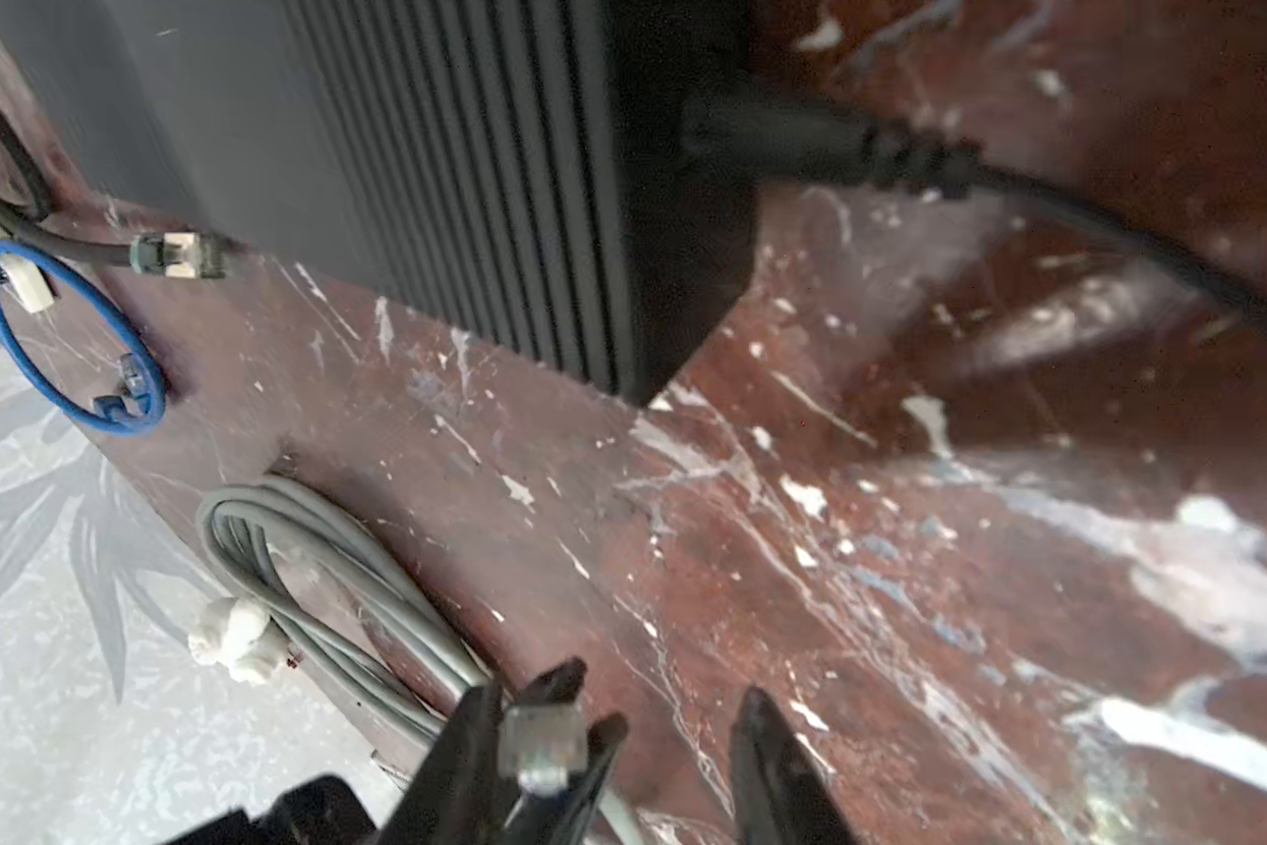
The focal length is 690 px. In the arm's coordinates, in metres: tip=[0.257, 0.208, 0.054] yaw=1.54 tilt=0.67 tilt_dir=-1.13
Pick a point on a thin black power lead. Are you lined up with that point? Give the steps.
Thin black power lead: at (746, 149)
Going straight down, the gripper lands at: (746, 483)
Offset right in the image ≈ -0.002 m
Offset up in the image ≈ 0.068 m
Image right, in the arm's axes = (cos(yaw), sin(yaw)) = (cos(1.54), sin(1.54)) = (0.031, 1.000)
Image up, in the arm's axes = (-sin(yaw), cos(yaw)) = (-1.000, 0.031)
Move = offset right × image right + offset up × image up = -0.002 × (0.031, 1.000) + 0.068 × (-1.000, 0.031) = (-0.068, 0.000) m
Goal = tip + move = (0.257, 0.208) + (-0.068, 0.000) = (0.189, 0.208) m
Length of the move = √((-0.068)² + 0.000²) = 0.068 m
Lined up (within 0.02 m)? 0.068 ≥ 0.02, so no
